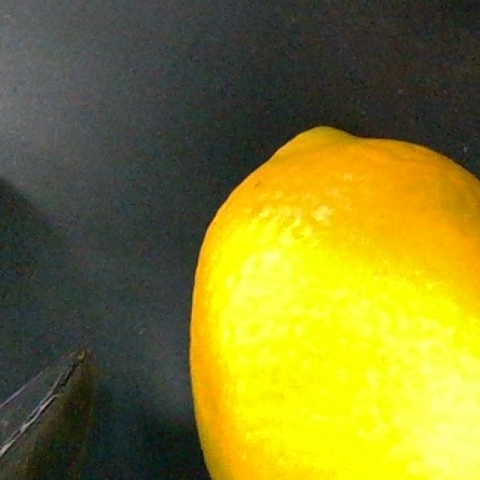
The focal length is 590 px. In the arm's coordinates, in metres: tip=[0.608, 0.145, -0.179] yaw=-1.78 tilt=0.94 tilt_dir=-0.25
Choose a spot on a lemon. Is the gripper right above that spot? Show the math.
Lemon: pixel (378, 359)
Spot straight below the gripper: (328, 370)
Error right in the picture ~ 0.005 m
Error up in the picture ~ -0.002 m
Picture right, in the arm's axes = (cos(yaw), sin(yaw)) = (cos(-1.78), sin(-1.78)) = (-0.208, -0.978)
Picture up, in the arm's axes = (-sin(yaw), cos(yaw)) = (0.978, -0.208)
Move = error right * picture right + error up * picture up = 0.005 * (-0.208, -0.978) + (-0.002) * (0.978, -0.208) = (-0.003, -0.004) m
New position = tip + move = (0.608, 0.145) + (-0.003, -0.004) = (0.605, 0.141) m
Distance to move = sqrt((-0.003)**2 + (-0.004)**2) = 0.005 m
Lined up (within 0.02 m)? 0.005 < 0.02, so yes
